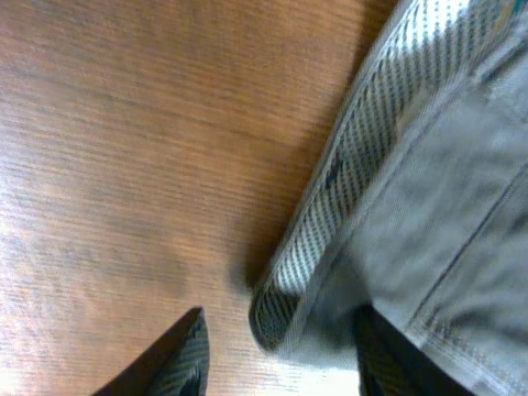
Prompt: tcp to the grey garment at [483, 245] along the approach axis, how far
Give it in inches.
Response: Counting only the direction the gripper points, the grey garment at [483, 245] is ahead of the jaw tips by 0.6 in.

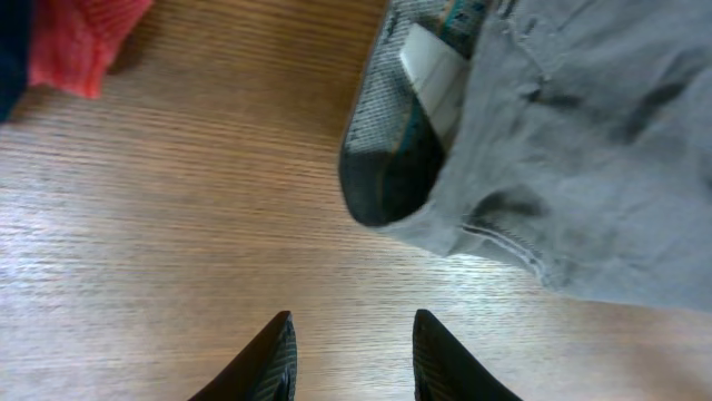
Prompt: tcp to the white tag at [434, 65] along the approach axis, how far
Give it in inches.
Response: Counting only the direction the gripper points, the white tag at [434, 65] is ahead of the jaw tips by 2.5 in.

